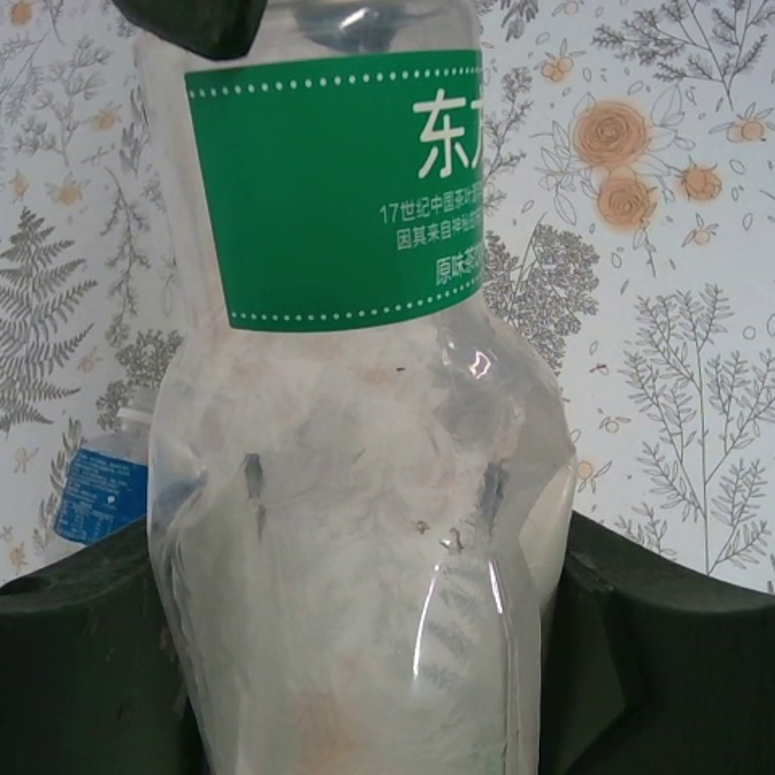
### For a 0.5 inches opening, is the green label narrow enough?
no

